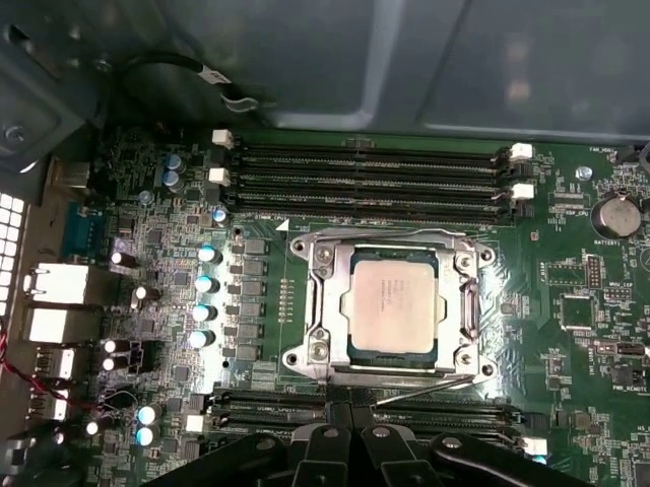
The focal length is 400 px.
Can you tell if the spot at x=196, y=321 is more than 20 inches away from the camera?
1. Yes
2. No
2
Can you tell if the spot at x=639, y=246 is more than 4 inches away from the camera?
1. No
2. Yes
2
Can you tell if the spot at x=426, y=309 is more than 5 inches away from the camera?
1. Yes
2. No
1
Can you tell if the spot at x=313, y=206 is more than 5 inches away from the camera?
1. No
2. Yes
2
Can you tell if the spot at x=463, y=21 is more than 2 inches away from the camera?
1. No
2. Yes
2
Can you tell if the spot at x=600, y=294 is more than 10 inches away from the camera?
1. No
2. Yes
1
